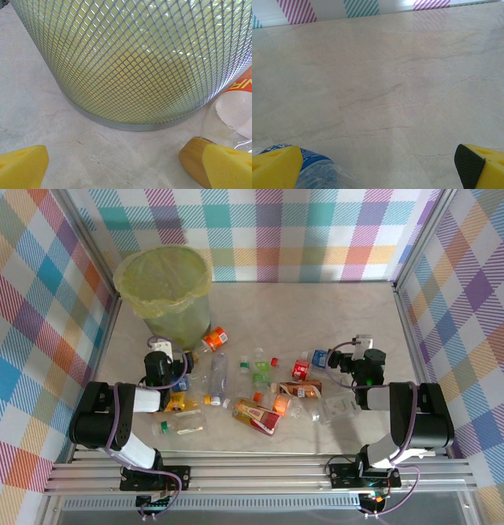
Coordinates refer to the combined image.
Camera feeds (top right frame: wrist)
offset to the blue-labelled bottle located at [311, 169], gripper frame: 5 centimeters to the left, 2 centimeters down and 1 centimeter forward
